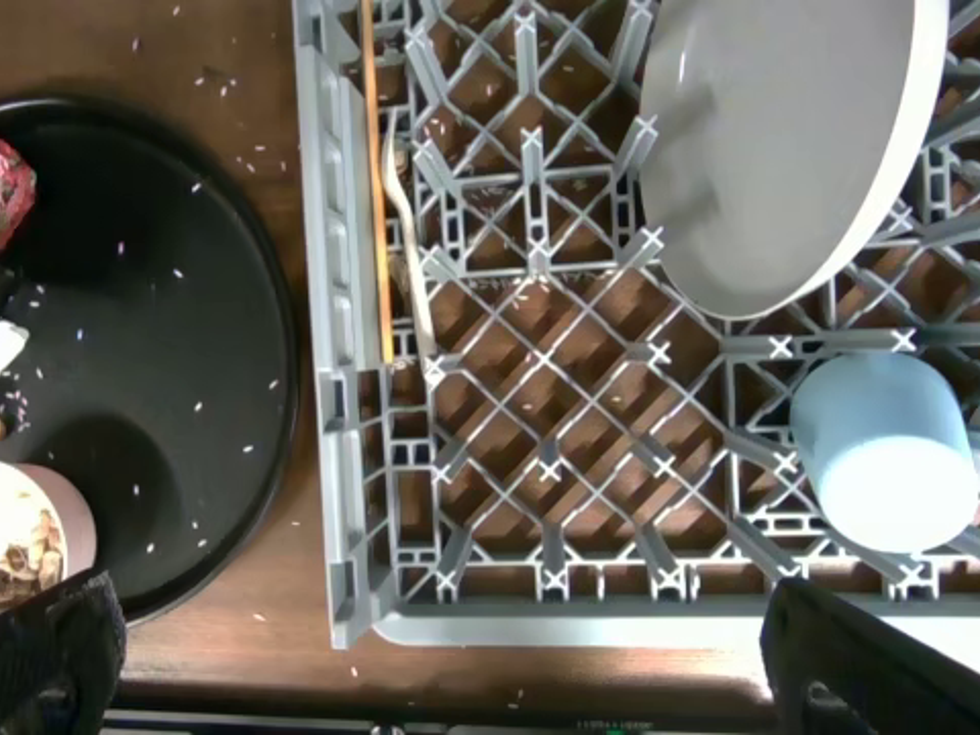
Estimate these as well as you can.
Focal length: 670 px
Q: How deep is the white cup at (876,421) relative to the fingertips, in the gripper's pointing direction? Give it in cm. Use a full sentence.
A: The along-axis distance from the fingertips to the white cup at (876,421) works out to 18.5 cm.
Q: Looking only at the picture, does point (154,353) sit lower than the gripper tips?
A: No.
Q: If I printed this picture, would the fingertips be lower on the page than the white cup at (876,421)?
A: Yes.
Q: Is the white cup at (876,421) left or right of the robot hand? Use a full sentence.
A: Horizontally, the white cup at (876,421) is offset from the gripper to the right.
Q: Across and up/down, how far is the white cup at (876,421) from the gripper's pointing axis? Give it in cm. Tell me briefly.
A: Go 19.6 cm right and 7.2 cm down.
